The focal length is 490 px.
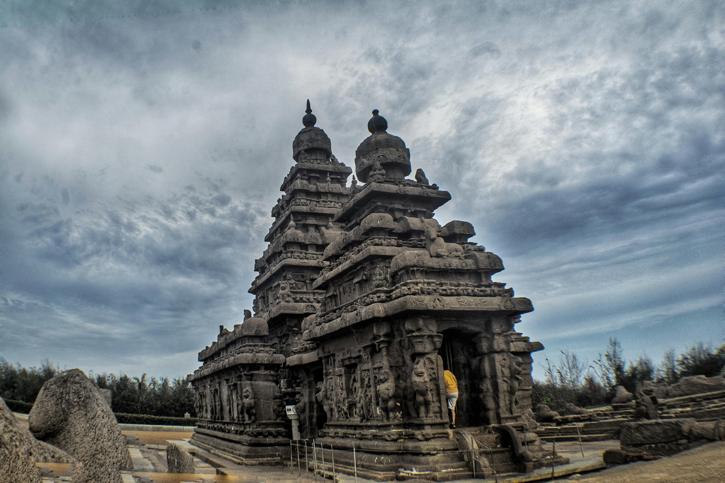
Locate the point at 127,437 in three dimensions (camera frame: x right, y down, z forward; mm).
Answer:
(-10710, 8906, 22203)

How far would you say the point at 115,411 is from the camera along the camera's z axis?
38.4 m

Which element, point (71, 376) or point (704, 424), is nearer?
point (71, 376)

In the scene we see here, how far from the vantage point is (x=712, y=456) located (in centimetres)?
838

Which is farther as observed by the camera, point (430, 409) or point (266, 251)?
point (266, 251)

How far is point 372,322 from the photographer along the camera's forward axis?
12172 mm

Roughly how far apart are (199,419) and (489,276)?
20.1m

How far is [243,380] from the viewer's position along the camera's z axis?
18812mm

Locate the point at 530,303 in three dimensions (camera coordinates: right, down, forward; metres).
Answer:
(4.27, 1.58, 12.38)

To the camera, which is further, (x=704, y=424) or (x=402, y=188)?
(x=402, y=188)

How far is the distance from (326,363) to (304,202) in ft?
43.9

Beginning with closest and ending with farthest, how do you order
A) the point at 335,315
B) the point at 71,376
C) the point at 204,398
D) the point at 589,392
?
the point at 71,376
the point at 335,315
the point at 204,398
the point at 589,392

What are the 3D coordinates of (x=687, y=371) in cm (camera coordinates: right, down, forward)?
(1973, 789, 2961)

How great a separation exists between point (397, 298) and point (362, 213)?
592 centimetres

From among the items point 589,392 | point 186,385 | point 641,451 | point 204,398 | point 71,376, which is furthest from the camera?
point 186,385

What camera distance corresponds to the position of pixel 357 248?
14.7 meters

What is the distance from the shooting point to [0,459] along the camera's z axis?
4359mm

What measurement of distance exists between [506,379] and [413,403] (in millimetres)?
2477

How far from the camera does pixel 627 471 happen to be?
8852 mm

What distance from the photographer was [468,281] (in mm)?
12875

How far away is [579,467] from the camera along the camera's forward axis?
1059 cm

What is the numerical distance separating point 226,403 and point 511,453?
13695 mm

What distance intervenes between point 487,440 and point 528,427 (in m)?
1.36
